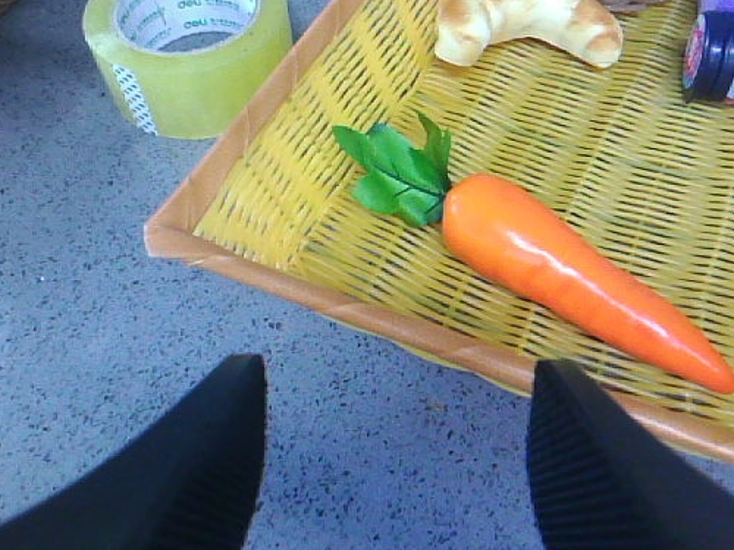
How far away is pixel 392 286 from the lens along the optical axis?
12.88 inches

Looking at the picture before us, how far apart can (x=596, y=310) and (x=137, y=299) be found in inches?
8.15

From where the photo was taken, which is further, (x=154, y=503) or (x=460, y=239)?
(x=460, y=239)

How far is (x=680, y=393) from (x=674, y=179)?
0.400 feet

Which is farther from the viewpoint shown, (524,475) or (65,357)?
(65,357)

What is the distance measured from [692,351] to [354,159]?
163mm

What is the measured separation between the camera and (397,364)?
0.320m

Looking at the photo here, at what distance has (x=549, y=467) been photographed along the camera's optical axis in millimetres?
106

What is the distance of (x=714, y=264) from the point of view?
0.332m

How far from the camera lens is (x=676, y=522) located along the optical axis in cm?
7.1

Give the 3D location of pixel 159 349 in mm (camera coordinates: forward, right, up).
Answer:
(330, -92, -33)

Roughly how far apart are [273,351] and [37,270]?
0.126 meters

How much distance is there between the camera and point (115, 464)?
0.270 ft

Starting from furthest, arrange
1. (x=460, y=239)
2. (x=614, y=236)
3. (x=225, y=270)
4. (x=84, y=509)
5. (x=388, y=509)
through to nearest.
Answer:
(x=614, y=236) > (x=460, y=239) > (x=388, y=509) > (x=225, y=270) > (x=84, y=509)

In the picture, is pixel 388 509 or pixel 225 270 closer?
pixel 225 270

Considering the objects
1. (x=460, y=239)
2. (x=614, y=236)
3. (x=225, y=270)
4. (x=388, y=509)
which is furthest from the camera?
(x=614, y=236)

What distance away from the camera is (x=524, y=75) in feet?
1.319

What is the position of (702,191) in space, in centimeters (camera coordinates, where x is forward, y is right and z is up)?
(35.7, 16.9, 4.2)

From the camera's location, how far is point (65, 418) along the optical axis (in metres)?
0.316

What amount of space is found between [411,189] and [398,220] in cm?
2.0

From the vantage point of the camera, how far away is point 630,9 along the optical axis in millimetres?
419

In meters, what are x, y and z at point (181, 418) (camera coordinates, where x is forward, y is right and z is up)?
(0.092, -0.023, -0.018)

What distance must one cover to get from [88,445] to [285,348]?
0.088 metres
